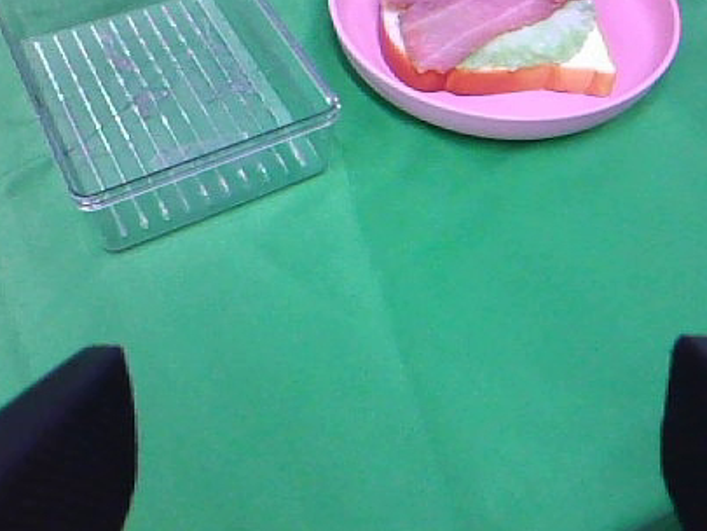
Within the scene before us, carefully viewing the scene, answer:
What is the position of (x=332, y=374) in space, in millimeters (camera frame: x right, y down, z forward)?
(-9, 49, 397)

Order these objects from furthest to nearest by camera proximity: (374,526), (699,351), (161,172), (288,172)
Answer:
(288,172), (161,172), (374,526), (699,351)

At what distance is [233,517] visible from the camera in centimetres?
36.2

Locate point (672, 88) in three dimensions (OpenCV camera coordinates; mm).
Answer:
(192, -106, 503)

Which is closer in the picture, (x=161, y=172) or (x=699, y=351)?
(x=699, y=351)

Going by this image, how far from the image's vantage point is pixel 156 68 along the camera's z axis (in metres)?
0.505

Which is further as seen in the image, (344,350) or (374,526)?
(344,350)

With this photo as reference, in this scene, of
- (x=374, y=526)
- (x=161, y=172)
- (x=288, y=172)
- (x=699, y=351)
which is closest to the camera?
(x=699, y=351)

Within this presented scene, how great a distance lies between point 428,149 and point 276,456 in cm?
18.8

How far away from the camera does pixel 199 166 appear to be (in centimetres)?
40.4

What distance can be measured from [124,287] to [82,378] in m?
0.323

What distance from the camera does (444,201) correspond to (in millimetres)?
453

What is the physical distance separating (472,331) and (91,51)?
283 millimetres

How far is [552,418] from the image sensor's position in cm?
38.6

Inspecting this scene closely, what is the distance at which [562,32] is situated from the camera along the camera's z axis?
19.28 inches

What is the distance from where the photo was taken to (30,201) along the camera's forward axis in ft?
1.473

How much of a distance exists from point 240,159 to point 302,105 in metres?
0.059

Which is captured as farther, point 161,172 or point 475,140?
point 475,140

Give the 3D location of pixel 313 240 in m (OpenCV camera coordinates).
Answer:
(-0.020, -0.013, 0.438)

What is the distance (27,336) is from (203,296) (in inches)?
3.11

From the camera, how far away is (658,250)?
0.437 metres

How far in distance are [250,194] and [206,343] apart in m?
0.084

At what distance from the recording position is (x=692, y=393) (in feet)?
0.365
